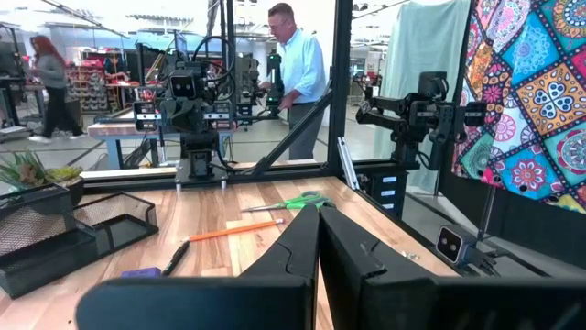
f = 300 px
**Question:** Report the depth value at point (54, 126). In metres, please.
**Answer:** Approximately 4.164 metres

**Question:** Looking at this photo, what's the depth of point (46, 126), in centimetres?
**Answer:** Approximately 412.0 centimetres

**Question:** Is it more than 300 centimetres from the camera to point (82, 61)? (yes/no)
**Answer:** Yes

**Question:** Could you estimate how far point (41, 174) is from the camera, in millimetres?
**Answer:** Approximately 556 millimetres

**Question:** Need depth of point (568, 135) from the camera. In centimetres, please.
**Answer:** Approximately 163.6 centimetres

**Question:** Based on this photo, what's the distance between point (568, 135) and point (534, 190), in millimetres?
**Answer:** Approximately 362 millimetres

